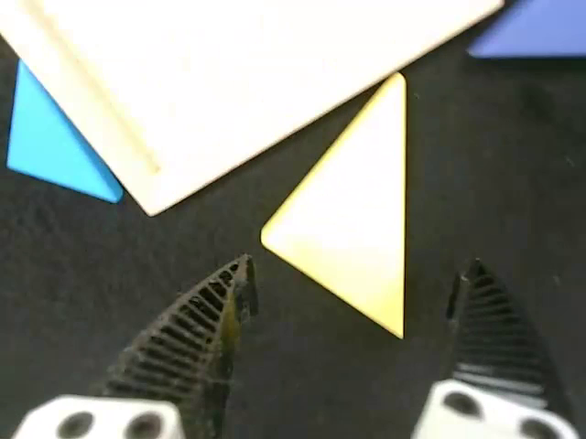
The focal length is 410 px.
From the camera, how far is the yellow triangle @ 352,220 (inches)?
6.0 inches

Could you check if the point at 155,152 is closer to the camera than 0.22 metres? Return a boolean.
true

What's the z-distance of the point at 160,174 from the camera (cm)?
14.1 centimetres

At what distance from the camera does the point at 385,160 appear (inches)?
5.6 inches

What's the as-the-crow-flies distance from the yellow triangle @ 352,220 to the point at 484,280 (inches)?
2.1 inches

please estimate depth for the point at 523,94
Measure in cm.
13.3 centimetres

